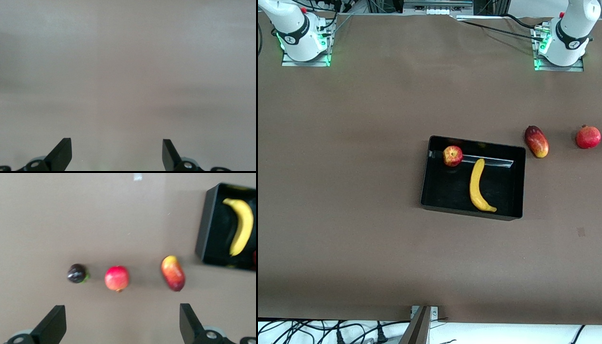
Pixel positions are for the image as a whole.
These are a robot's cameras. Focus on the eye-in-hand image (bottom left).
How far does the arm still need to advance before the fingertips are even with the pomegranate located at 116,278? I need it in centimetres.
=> Approx. 42.7 centimetres
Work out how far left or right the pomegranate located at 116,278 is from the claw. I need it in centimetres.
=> 5.0 centimetres to the left
